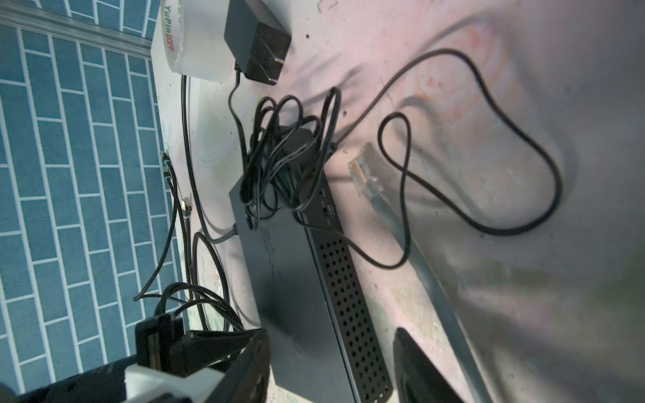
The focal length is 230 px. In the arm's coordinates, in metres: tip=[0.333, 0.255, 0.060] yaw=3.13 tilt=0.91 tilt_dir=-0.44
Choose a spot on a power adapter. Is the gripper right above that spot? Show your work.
Power adapter: pixel (258, 49)
Going straight down, the gripper lands at: (388, 302)
Error right in the picture ≈ -0.089 m
Error up in the picture ≈ 0.144 m
Picture right, in the arm's axes = (cos(yaw), sin(yaw)) = (cos(3.13), sin(3.13)) = (-1.000, 0.012)
Picture up, in the arm's axes = (-sin(yaw), cos(yaw)) = (-0.012, -1.000)
Move = error right · picture right + error up · picture up = -0.089 · (-1.000, 0.012) + 0.144 · (-0.012, -1.000) = (0.087, -0.145) m
Goal = tip + move = (0.333, 0.255) + (0.087, -0.145) = (0.420, 0.110) m
Length of the move = √(0.087² + (-0.145)²) = 0.169 m
Lined up (within 0.02 m)? 0.169 ≥ 0.02, so no
